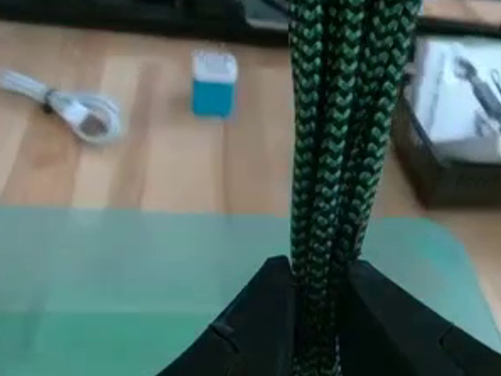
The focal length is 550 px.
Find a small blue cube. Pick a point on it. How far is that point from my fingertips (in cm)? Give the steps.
Where the fingertips would meet: pixel (325, 286), depth ≈ 10.9 cm
Small blue cube: pixel (213, 63), depth ≈ 41.9 cm
Ahead = object depth - fingertip depth = 41.9 - 10.9 = 31.0 cm
Right of the fingertips ≈ -5.5 cm
Down from the fingertips ≈ -11.7 cm
Total distance = √(ahead² + right² + down²) = √(31.0² + (-5.5)² + (-11.7)²) = 33.6 cm
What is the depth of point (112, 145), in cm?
38.6
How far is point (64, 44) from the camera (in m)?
0.471
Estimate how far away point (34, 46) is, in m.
0.461
